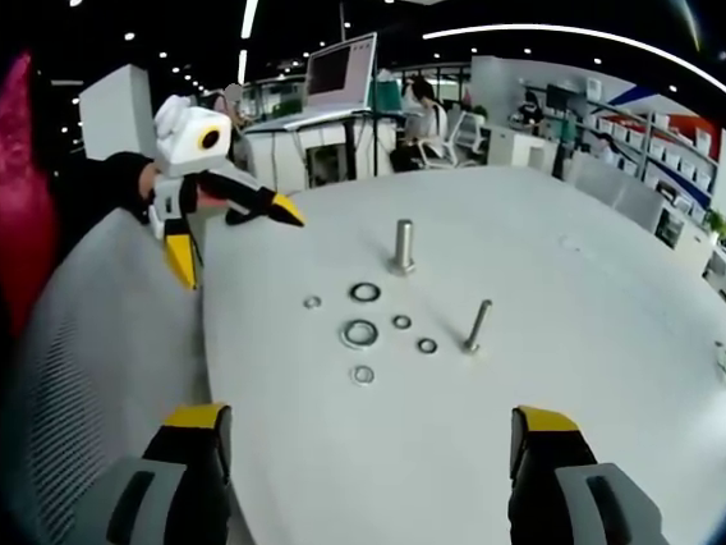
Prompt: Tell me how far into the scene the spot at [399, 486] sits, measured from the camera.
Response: I'd estimate 14.0 cm.

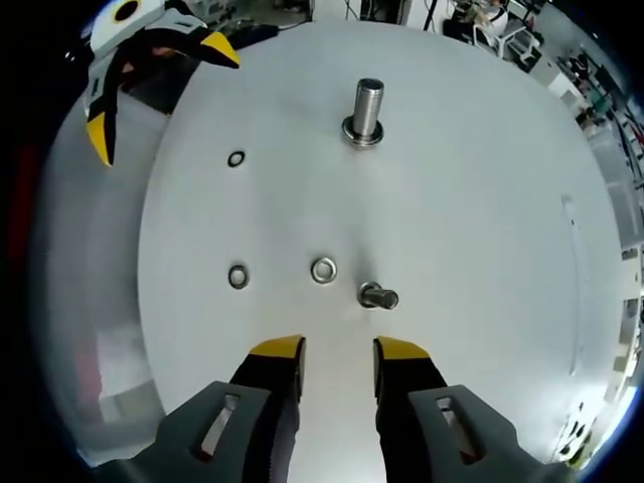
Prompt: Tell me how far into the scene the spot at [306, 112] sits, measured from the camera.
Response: I'd estimate 19.0 cm.

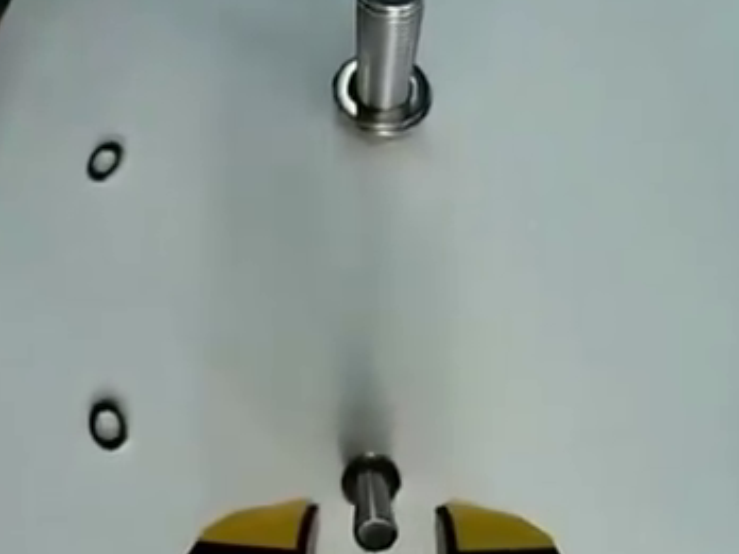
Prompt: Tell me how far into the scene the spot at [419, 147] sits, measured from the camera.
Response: I'd estimate 17.1 cm.

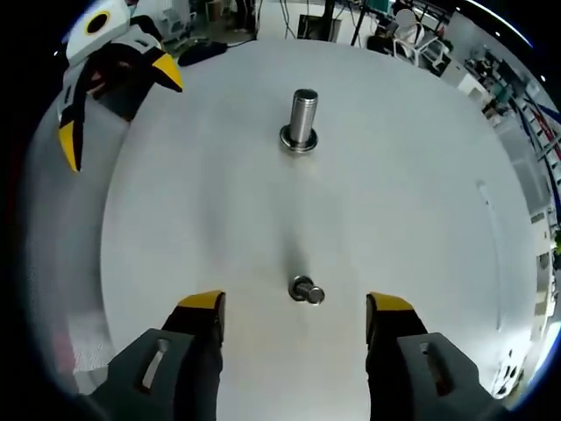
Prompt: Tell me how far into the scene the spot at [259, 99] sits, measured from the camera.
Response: I'd estimate 21.1 cm.

